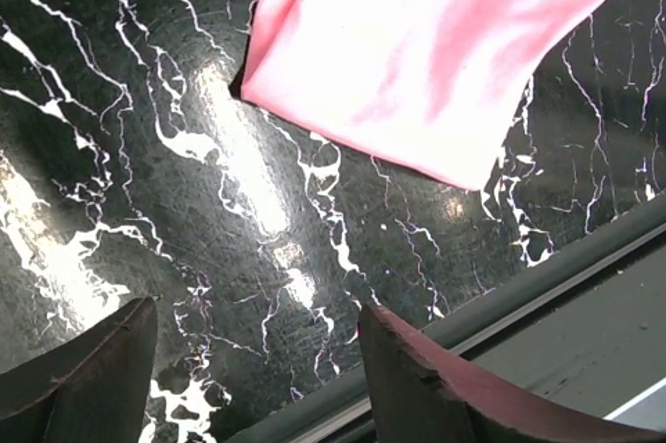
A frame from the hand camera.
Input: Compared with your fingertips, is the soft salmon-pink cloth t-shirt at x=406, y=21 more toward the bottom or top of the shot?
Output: top
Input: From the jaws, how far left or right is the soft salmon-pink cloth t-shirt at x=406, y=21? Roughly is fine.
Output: right 8 cm
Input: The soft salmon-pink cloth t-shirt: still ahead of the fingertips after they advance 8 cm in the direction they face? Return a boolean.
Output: true
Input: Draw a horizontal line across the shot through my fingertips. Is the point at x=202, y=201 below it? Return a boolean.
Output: false
